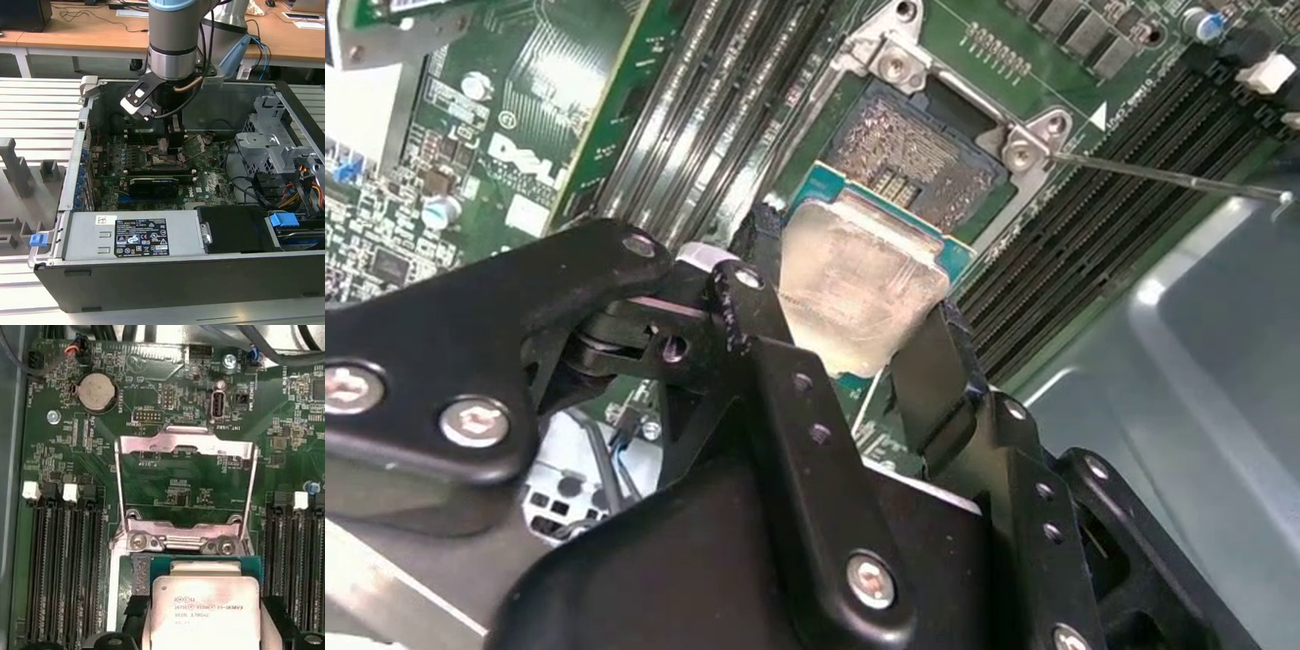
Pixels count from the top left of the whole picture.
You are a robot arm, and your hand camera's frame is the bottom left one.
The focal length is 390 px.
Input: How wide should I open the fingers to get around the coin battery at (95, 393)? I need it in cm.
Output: 2.3 centimetres
